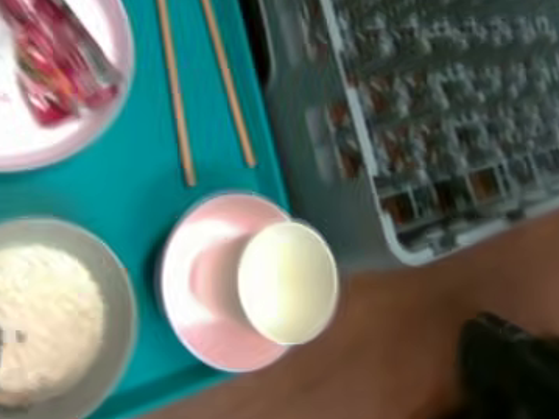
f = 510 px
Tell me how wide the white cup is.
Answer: 7.1 cm
